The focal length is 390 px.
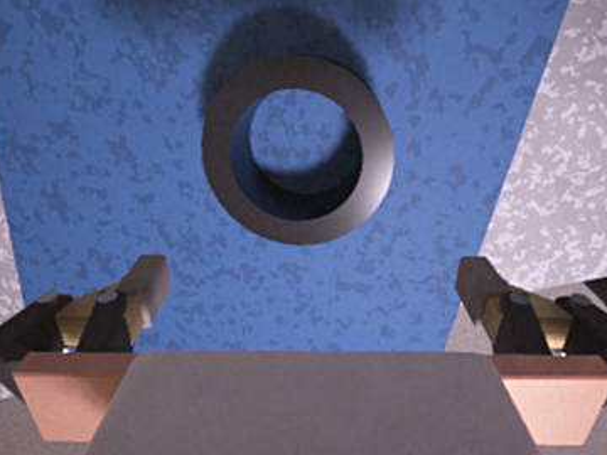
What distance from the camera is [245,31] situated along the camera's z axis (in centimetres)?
23.5

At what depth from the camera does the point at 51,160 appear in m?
0.290

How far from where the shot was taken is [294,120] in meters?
0.254

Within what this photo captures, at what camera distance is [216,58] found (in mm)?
244

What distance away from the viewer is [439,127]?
9.63 inches

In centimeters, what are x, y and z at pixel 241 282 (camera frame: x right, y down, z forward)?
(-4.9, 4.4, 31.5)

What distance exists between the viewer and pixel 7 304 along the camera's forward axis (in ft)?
1.176

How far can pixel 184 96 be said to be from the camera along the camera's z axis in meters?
0.257

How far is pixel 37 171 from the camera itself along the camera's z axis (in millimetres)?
295

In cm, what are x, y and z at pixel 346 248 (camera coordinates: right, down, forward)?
(3.3, 1.6, 29.0)

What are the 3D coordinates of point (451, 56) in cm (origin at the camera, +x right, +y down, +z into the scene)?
(8.9, -10.3, 22.7)

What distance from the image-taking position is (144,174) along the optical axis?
0.285 metres
